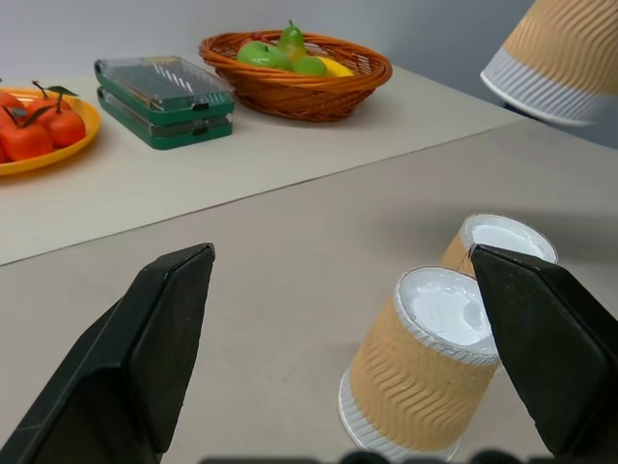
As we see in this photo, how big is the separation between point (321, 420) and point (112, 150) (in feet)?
1.16

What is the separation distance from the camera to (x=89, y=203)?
12.86 inches

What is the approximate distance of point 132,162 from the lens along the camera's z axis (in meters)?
0.39

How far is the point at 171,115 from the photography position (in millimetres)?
408

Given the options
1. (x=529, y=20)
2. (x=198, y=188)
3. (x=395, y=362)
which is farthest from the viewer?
(x=198, y=188)

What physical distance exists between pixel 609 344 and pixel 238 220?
0.30m

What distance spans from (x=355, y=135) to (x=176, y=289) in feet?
1.57

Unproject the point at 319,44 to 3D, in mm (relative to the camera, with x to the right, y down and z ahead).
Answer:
(21, -338, 679)

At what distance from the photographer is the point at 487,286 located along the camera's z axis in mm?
94

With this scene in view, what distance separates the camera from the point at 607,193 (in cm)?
48.2

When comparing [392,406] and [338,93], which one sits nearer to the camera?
[392,406]

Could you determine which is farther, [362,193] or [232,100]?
[232,100]

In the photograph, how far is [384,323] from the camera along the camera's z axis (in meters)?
0.17

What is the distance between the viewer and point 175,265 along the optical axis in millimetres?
79

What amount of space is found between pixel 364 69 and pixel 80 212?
0.49m

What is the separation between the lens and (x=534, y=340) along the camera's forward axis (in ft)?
0.25

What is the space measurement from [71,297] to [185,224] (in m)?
0.10

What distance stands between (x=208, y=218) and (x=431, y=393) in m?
0.23

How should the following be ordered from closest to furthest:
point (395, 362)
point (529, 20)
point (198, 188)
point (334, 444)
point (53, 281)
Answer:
point (395, 362) < point (334, 444) < point (529, 20) < point (53, 281) < point (198, 188)

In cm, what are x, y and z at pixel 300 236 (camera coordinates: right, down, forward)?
(-0.6, 0.2, 32.8)

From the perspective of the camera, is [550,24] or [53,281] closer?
[550,24]

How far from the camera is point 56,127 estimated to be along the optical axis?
369 millimetres

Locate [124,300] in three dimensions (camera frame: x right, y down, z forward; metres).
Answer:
(-0.034, 0.012, 0.069)
